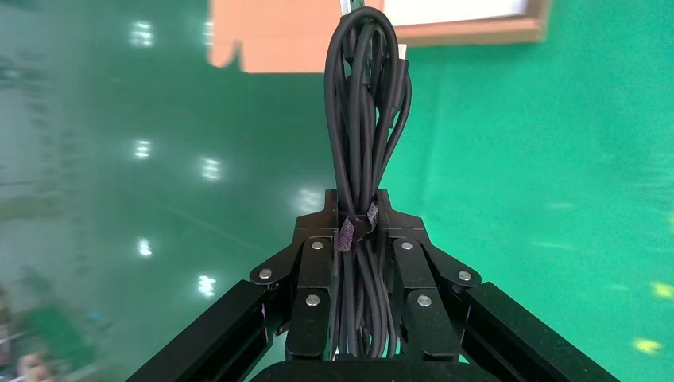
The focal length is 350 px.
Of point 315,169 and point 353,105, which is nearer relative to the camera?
point 353,105

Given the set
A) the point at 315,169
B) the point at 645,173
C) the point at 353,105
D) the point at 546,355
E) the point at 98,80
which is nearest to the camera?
the point at 546,355

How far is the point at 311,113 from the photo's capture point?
45.6cm

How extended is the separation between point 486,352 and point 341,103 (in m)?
0.10

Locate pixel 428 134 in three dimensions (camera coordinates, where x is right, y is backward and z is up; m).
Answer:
(0.101, -0.382, 0.067)

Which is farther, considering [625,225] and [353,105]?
[625,225]

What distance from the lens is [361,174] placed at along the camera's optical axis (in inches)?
5.80

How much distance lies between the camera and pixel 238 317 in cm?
9.1

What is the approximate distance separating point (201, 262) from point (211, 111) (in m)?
0.28

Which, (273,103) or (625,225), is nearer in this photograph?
(625,225)

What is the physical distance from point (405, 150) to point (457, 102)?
3.00 inches

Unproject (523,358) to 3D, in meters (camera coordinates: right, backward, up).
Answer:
(0.046, -0.084, -0.040)

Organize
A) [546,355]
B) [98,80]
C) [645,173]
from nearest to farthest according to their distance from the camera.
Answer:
[546,355] < [645,173] < [98,80]

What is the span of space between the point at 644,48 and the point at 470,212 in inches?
7.71

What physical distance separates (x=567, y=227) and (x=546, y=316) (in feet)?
0.31

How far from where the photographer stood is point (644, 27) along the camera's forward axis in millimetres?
274

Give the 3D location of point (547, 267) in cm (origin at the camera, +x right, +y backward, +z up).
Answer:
(20.7, -33.9, -7.1)

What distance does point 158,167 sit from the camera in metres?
0.67

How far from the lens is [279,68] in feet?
1.52

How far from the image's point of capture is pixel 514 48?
0.33 m

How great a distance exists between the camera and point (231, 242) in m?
0.59

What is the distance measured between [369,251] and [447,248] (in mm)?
267

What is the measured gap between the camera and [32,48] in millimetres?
848
